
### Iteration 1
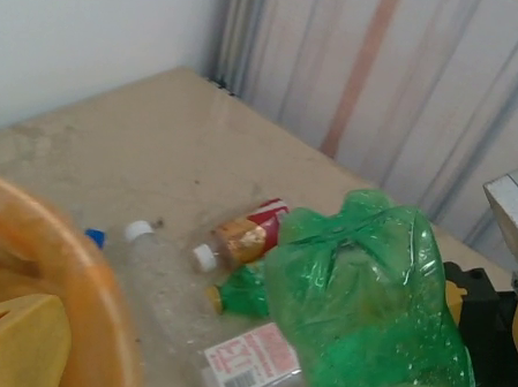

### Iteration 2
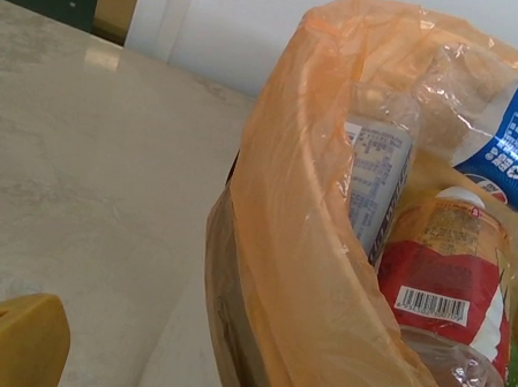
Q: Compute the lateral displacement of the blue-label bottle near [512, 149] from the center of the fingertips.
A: Right 11.2 cm.
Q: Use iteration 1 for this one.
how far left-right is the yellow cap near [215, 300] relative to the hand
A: Left 7.5 cm.
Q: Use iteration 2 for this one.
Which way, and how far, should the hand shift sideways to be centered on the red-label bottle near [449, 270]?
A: Right 6.5 cm.
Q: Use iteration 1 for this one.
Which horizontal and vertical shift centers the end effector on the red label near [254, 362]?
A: Left 2.9 cm; down 29.1 cm.
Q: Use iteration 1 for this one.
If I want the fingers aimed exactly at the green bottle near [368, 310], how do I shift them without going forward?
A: Right 2.6 cm; down 3.8 cm.
